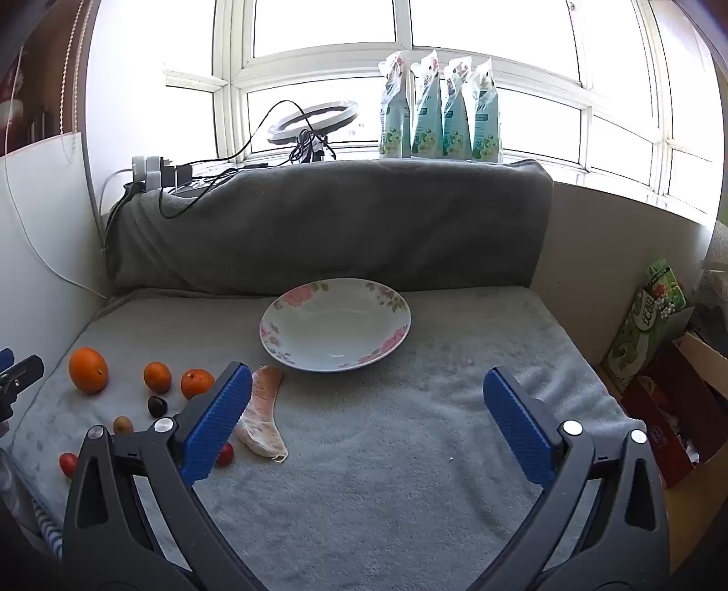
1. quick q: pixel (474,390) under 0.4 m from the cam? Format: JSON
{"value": true}
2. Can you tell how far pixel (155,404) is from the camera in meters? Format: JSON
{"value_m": 0.22}
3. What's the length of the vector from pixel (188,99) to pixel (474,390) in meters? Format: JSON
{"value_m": 1.13}
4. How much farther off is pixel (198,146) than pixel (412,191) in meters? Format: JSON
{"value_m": 0.45}
